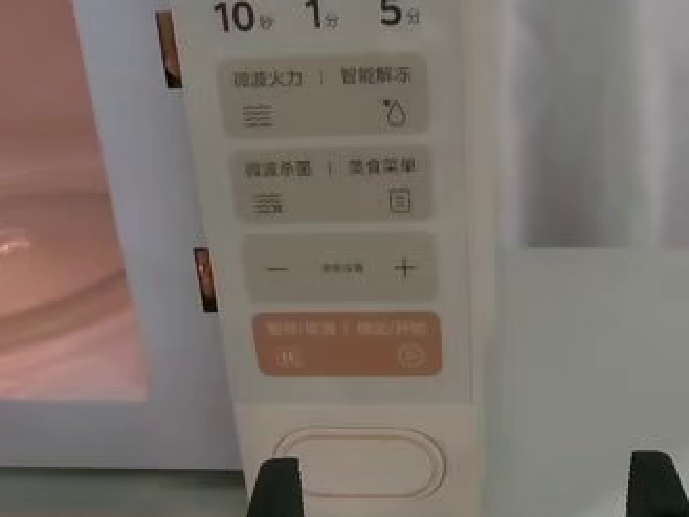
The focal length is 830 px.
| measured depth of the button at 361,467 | 28.1 centimetres. |
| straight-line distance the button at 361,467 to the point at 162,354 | 7.6 centimetres. |
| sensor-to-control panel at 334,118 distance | 23.0 centimetres. |
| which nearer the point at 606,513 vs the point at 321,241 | The point at 321,241. |
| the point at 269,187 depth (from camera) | 24.2 centimetres. |
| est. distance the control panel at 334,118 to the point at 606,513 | 18.4 centimetres. |
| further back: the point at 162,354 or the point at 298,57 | The point at 162,354. |
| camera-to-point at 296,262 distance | 25.1 centimetres. |
